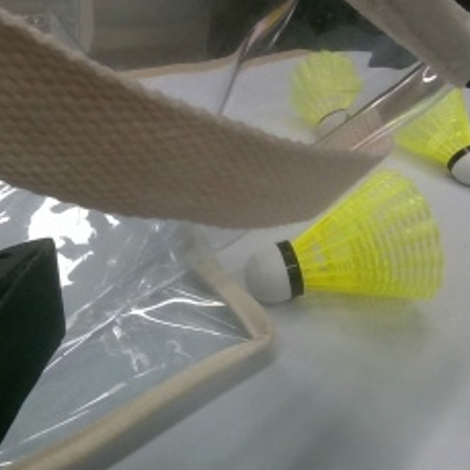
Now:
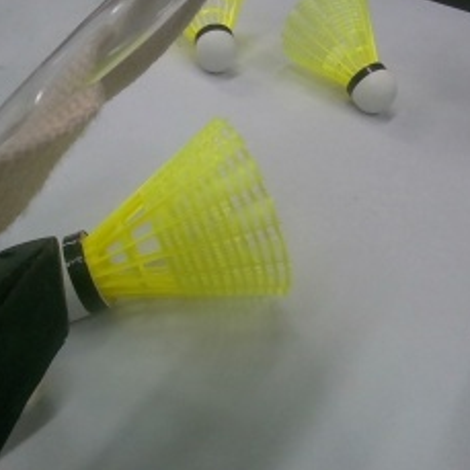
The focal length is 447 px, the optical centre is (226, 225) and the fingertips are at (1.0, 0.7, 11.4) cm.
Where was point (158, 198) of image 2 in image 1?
[348, 218]
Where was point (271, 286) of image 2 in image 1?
[425, 284]
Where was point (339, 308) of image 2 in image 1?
[466, 317]
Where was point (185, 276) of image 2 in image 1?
[365, 272]
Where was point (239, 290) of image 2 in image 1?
[400, 287]
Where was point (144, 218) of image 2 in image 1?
[338, 231]
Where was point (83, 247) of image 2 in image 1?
[293, 248]
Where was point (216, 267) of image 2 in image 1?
[389, 267]
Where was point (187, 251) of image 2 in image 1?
[370, 253]
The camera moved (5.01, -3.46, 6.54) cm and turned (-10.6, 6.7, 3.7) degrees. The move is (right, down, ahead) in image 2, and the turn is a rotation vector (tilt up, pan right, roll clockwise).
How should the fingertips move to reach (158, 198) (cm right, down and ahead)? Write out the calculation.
Match in image 1: (348, 218)
Lens distortion: small
With the camera's turn undone = (348, 218) rotated by (10.6, -6.7, -3.7) degrees = (292, 129)
Parallax in x = 292 - 158 = 134 px
Pixels from centre = 292 - 226 = 66 px
Depth = (focal length · move right - pixels from centre · move ahead) / parallax = (447 · 5.01 - 66 · 6.54) / 134 = (2239.47 - 431.64) / 134 = 1807.83 / 134 = 13.5 cm
Right of the camera = (x - centre x) · depth / focal length = (158 - 226) · 13.5 / 447 = -2.1 cm
Down from the camera = (y - centre y) · depth / focal length = (198 - 225) · 13.5 / 447 = -0.8 cm
From the fingertips = (right, down, depth) - fingertips = (-2.1, -0.8, 13.5) - (1.0, 0.7, 11.4) = (-3.1, -1.5, 2.1) cm
Between the fingers? no
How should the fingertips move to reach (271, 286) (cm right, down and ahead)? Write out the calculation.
Match in image 1: (425, 284)
Lens distortion: small
With the camera's turn undone = (425, 284) rotated by (10.6, -6.7, -3.7) degrees = (365, 189)
Parallax in y = 189 - 286 = -97 px
Pixels from centre = 189 - 225 = -36 px
Depth = (focal length · move down - pixels from centre · move ahead) / parallax = (447 · (-3.46) - (-36) · 6.54) / (-97) = (-1546.62 - (-235.44)) / (-97) = -1311.18 / (-97) = 13.5 cm
Right of the camera = (x - centre x) · depth / focal length = (271 - 226) · 13.5 / 447 = 1.4 cm
Down from the camera = (y - centre y) · depth / focal length = (286 - 225) · 13.5 / 447 = 1.8 cm
From the fingertips = (right, down, depth) - fingertips = (1.4, 1.8, 13.5) - (1.0, 0.7, 11.4) = (0.4, 1.1, 2.1) cm
Between the fingers? no
